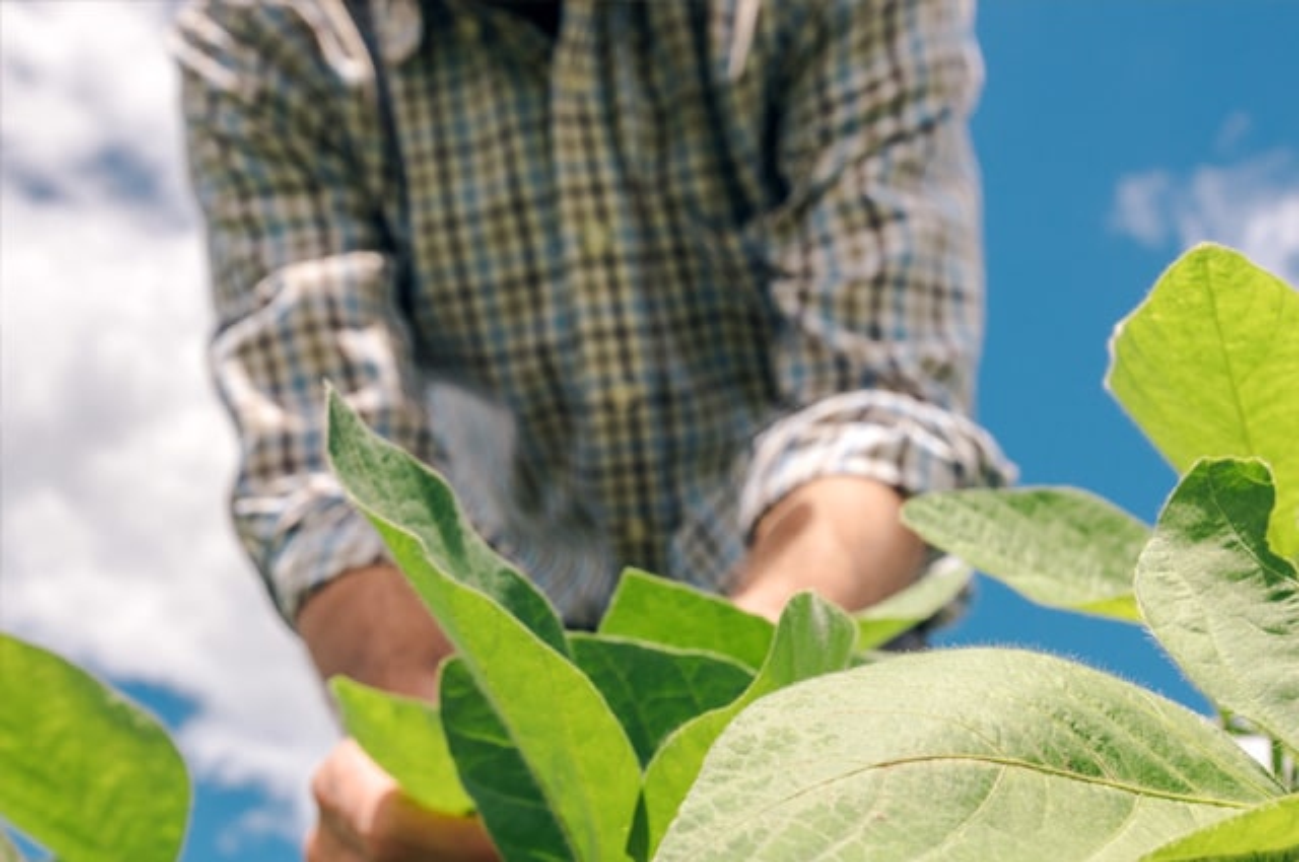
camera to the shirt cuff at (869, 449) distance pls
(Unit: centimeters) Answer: Roughly 127.5 cm from the viewpoint.
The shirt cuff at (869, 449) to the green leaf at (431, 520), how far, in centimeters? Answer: The distance is about 71.2 cm.
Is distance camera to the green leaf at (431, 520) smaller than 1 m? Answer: Yes
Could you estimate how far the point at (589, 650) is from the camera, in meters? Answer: 0.609 m or so.
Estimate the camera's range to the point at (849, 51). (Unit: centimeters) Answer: Roughly 143.5 cm.
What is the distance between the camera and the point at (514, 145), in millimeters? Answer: Looks like 1558 mm.
